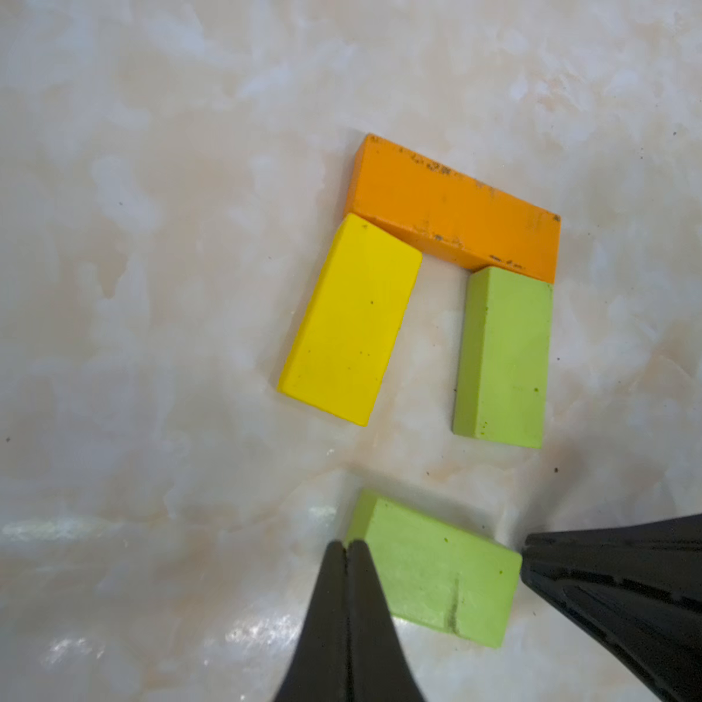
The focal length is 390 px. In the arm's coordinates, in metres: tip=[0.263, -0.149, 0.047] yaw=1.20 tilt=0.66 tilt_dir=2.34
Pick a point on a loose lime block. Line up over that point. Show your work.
Loose lime block: pixel (436, 571)
Going straight down, the gripper lands at: (313, 519)
Error right in the picture: about 0.038 m
Error up in the picture: about -0.014 m
Picture right, in the arm's axes = (cos(yaw), sin(yaw)) = (cos(1.20), sin(1.20)) = (0.362, 0.932)
Picture up, in the arm's axes = (-sin(yaw), cos(yaw)) = (-0.932, 0.362)
Move = error right * picture right + error up * picture up = 0.038 * (0.362, 0.932) + (-0.014) * (-0.932, 0.362) = (0.027, 0.030) m
Goal = tip + move = (0.263, -0.149) + (0.027, 0.030) = (0.290, -0.119) m
Distance to move = sqrt(0.027^2 + 0.030^2) = 0.040 m
Lined up already (within 0.02 m)? 0.040 >= 0.02, so no
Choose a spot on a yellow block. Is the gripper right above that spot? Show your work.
Yellow block: pixel (351, 322)
Going straight down, the gripper lands at: (313, 519)
Error right in the picture: about 0.009 m
Error up in the picture: about 0.060 m
Picture right, in the arm's axes = (cos(yaw), sin(yaw)) = (cos(1.20), sin(1.20)) = (0.362, 0.932)
Picture up, in the arm's axes = (-sin(yaw), cos(yaw)) = (-0.932, 0.362)
Move = error right * picture right + error up * picture up = 0.009 * (0.362, 0.932) + 0.060 * (-0.932, 0.362) = (-0.053, 0.030) m
Goal = tip + move = (0.263, -0.149) + (-0.053, 0.030) = (0.210, -0.119) m
Distance to move = sqrt((-0.053)^2 + 0.030^2) = 0.061 m
Lined up (within 0.02 m)? 0.061 >= 0.02, so no
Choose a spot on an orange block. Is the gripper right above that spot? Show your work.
Orange block: pixel (455, 206)
Going straight down, the gripper lands at: (313, 519)
Error right in the picture: about 0.049 m
Error up in the picture: about 0.101 m
Picture right, in the arm's axes = (cos(yaw), sin(yaw)) = (cos(1.20), sin(1.20)) = (0.362, 0.932)
Picture up, in the arm's axes = (-sin(yaw), cos(yaw)) = (-0.932, 0.362)
Move = error right * picture right + error up * picture up = 0.049 * (0.362, 0.932) + 0.101 * (-0.932, 0.362) = (-0.076, 0.082) m
Goal = tip + move = (0.263, -0.149) + (-0.076, 0.082) = (0.187, -0.067) m
Distance to move = sqrt((-0.076)^2 + 0.082^2) = 0.112 m
Lined up (within 0.02 m)? 0.112 >= 0.02, so no
